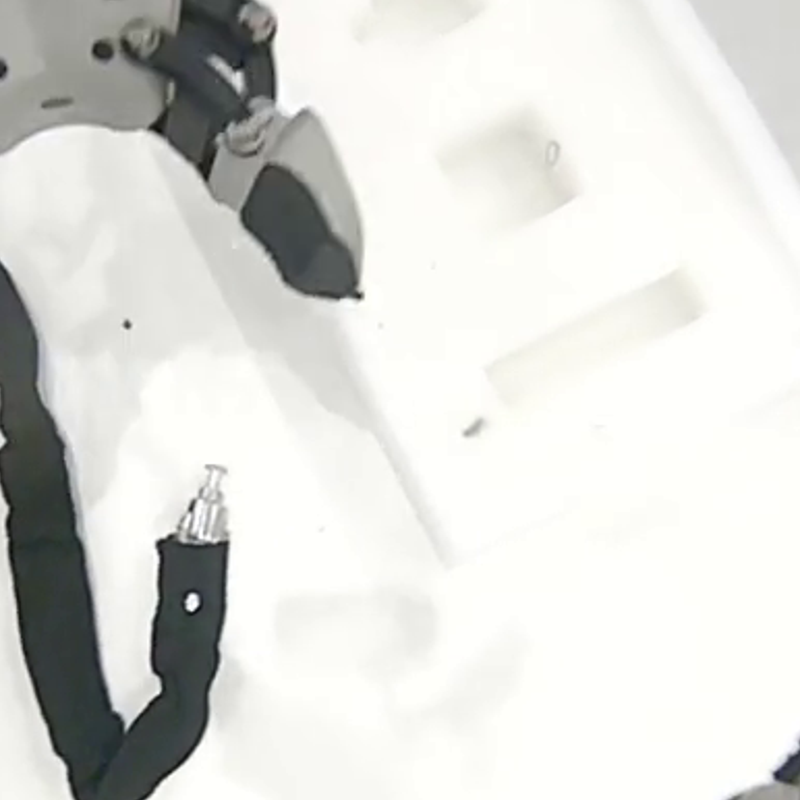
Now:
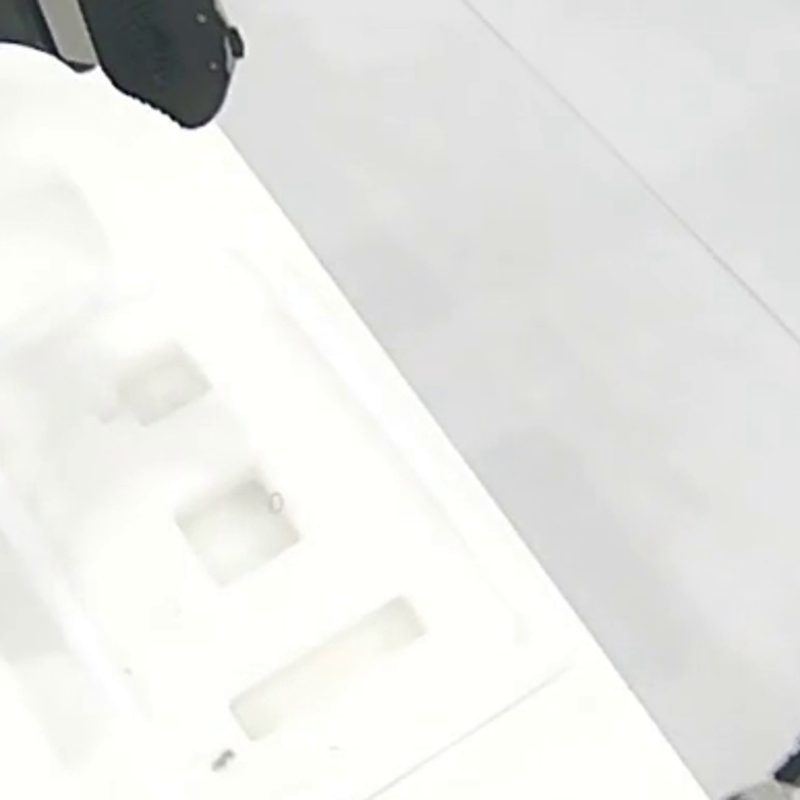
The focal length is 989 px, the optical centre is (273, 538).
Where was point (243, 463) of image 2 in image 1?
[517, 104]
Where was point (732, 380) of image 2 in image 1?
out of view
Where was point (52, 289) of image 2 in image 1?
out of view
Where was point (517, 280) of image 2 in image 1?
out of view
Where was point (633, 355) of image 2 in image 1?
out of view
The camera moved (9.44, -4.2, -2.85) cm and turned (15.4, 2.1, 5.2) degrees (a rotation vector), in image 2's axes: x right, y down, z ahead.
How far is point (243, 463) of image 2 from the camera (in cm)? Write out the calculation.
Same point in image 1: (517, 104)
Lens distortion: too large to triangulate
Depth by eye ≈ 50.3 cm
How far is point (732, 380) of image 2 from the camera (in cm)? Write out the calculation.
Same point in image 1: out of view, so can't triangulate
Depth by eye ≈ 125.5 cm
